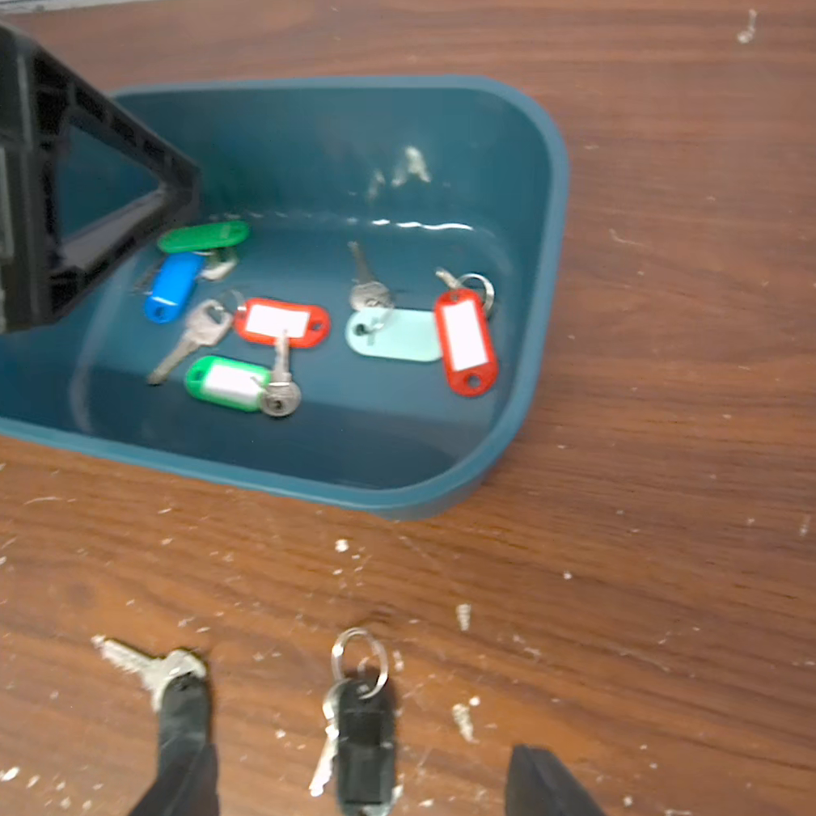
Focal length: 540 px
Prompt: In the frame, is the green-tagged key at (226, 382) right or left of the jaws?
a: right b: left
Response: b

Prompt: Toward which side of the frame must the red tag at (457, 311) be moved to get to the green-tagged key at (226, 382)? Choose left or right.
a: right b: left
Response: b

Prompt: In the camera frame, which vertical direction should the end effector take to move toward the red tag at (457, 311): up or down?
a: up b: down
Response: a

